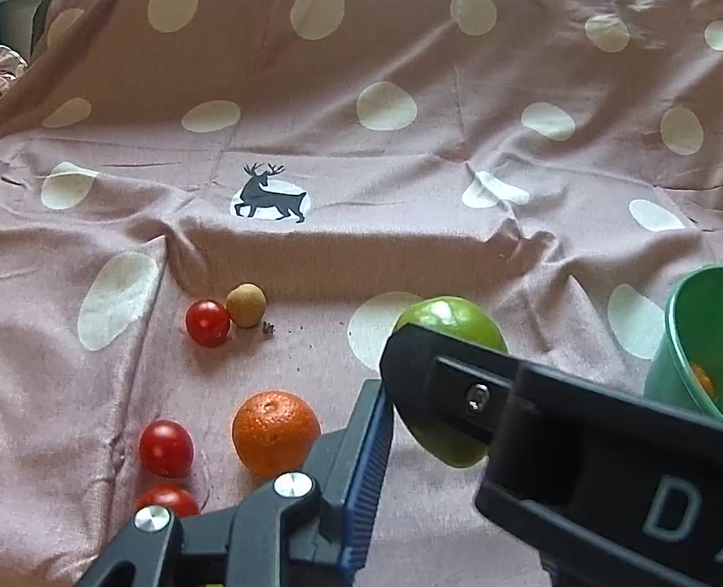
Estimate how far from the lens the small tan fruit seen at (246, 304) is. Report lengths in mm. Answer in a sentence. It's 285 millimeters away.
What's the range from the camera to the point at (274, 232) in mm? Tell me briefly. Approximately 315 millimeters.
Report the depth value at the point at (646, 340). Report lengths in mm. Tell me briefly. Maybe 306 millimeters.
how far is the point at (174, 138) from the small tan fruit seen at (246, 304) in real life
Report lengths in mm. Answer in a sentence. I get 270 millimeters.
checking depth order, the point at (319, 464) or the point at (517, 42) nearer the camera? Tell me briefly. The point at (319, 464).
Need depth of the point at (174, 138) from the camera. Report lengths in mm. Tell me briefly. Roughly 456 millimeters.
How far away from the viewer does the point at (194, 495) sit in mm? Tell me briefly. 211 millimeters or so.
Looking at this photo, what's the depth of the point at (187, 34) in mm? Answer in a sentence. I'd estimate 497 millimeters.
